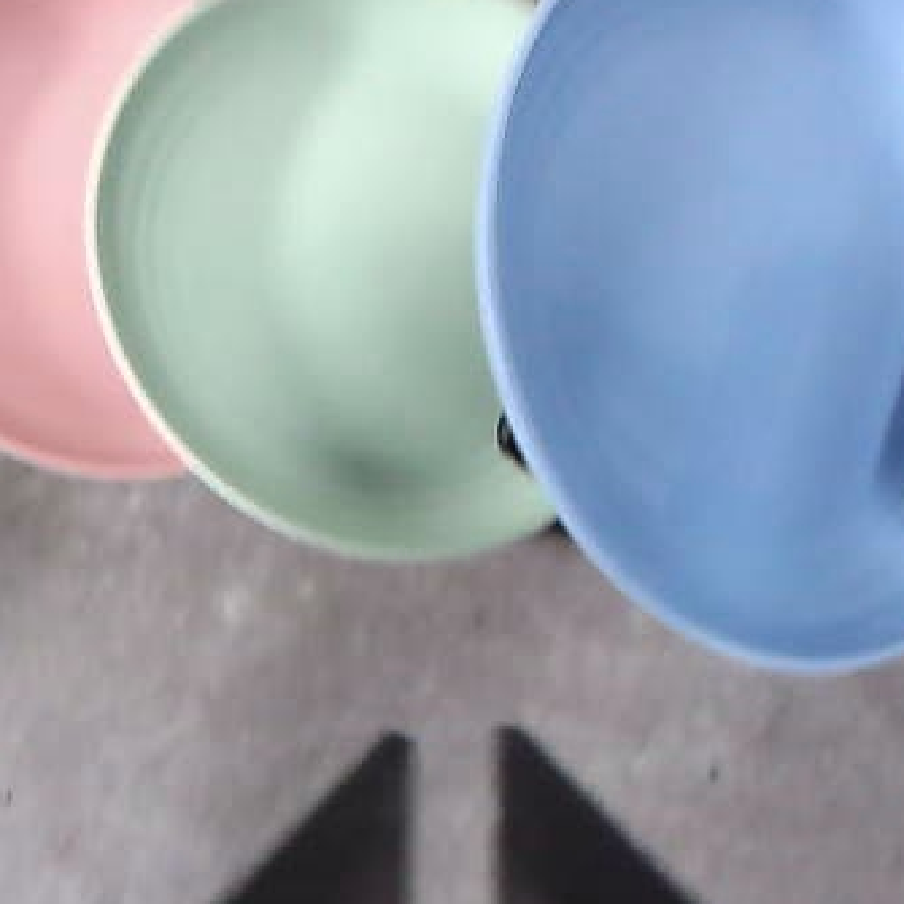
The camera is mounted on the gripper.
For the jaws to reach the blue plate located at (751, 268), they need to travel 8cm to the right, 1cm up and 23cm forward.
